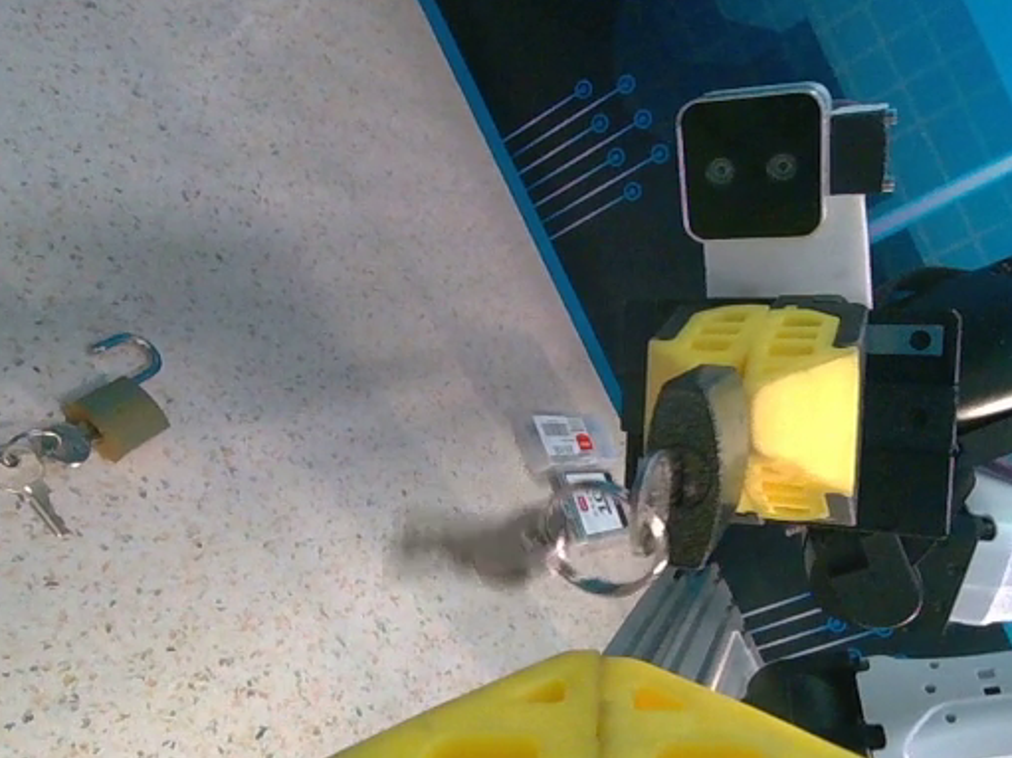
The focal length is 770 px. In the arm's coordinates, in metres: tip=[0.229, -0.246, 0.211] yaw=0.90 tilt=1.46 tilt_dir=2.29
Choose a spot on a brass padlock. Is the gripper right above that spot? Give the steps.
Brass padlock: at (117, 414)
Going straight down, the gripper lands: left of the image
Gap right in the image ≈ -0.024 m (as if seen from straight overhead; perspective puts the point's pixel right of the landing spot)
Gap up in the image ≈ 0.154 m
Image right, in the arm's axes = (cos(yaw), sin(yaw)) = (cos(0.90), sin(0.90)) = (0.622, 0.783)
Image up, in the arm's axes = (-sin(yaw), cos(yaw)) = (-0.783, 0.622)
Move = gap right × image right + gap up × image up = -0.024 × (0.622, 0.783) + 0.154 × (-0.783, 0.622) = (-0.136, 0.077) m
Goal = tip + move = (0.229, -0.246) + (-0.136, 0.077) = (0.093, -0.169) m
Distance to move = √((-0.136)² + 0.077²) = 0.156 m
Lined up (within 0.02 m)? 0.156 ≥ 0.02, so no
